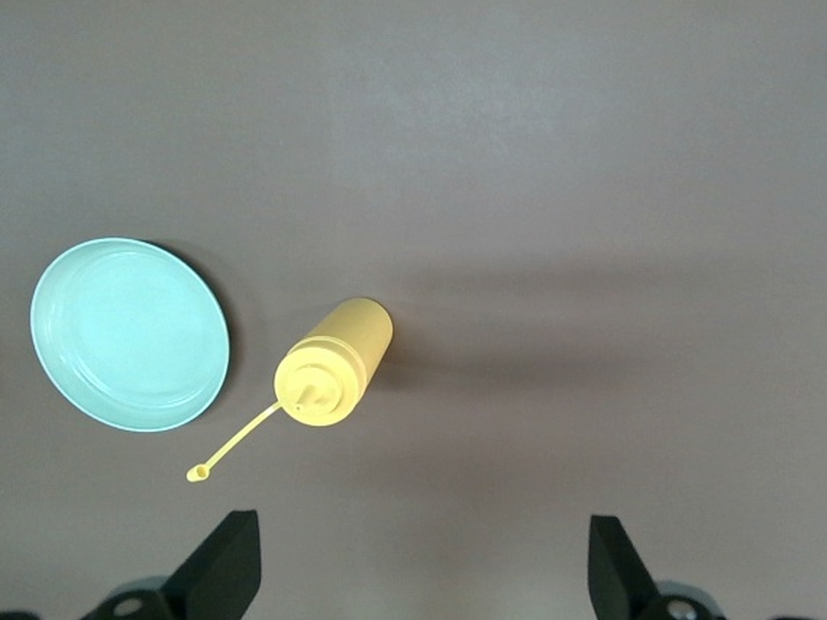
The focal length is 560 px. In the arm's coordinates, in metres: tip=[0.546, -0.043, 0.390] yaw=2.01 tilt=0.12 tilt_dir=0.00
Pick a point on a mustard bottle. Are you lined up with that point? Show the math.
Mustard bottle: pixel (333, 361)
Spot straight below the gripper: (472, 292)
Offset right in the image ≈ -0.092 m
Offset up in the image ≈ -0.020 m
Image right, in the arm's axes = (cos(yaw), sin(yaw)) = (cos(2.01), sin(2.01)) = (-0.425, 0.905)
Image up, in the arm's axes = (-sin(yaw), cos(yaw)) = (-0.905, -0.425)
Move = offset right × image right + offset up × image up = -0.092 × (-0.425, 0.905) + (-0.020) × (-0.905, -0.425) = (0.057, -0.075) m
Target = tip + move = (0.546, -0.043) + (0.057, -0.075) = (0.603, -0.118) m
Length of the move = √(0.057² + (-0.075)²) = 0.094 m
Lined up (within 0.02 m)? 0.094 ≥ 0.02, so no
